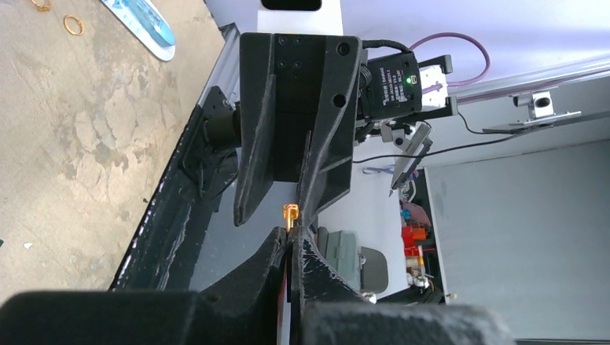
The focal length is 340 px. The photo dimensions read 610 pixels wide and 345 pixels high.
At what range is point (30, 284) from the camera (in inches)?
11.69

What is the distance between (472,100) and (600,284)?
247.9 centimetres

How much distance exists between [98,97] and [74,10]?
0.10 meters

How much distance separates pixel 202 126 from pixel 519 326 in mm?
2721

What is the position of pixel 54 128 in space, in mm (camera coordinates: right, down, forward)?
(-250, -44, 338)

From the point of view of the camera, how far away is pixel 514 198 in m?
2.84

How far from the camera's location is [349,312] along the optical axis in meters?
0.03

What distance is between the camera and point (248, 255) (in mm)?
650

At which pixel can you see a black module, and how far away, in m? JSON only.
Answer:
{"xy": [397, 90], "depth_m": 0.290}

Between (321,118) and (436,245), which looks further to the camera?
(436,245)

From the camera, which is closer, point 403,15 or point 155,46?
point 155,46

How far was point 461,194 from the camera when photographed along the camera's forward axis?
9.823 feet

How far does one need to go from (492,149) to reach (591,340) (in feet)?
5.27

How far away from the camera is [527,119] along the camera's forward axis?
83.2cm

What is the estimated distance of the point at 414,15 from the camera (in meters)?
0.68

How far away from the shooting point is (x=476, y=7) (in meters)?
0.65

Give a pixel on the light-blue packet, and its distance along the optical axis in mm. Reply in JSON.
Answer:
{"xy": [134, 16], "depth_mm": 461}

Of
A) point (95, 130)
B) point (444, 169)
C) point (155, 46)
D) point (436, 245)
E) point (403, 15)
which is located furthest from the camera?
point (444, 169)

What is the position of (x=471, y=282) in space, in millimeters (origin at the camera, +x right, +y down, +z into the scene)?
(1295, 857, 2580)
